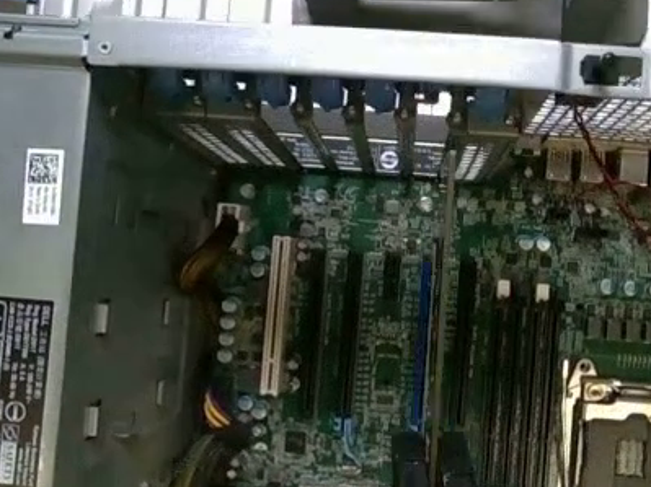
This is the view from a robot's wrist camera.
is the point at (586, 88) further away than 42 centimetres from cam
Nope.

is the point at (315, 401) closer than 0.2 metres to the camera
Nope.

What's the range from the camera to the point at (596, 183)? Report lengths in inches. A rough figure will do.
13 inches.

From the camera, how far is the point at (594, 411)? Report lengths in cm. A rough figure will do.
33 centimetres.

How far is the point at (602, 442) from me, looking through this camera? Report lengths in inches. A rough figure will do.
13 inches.

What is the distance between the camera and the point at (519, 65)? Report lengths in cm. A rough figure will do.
20 centimetres.

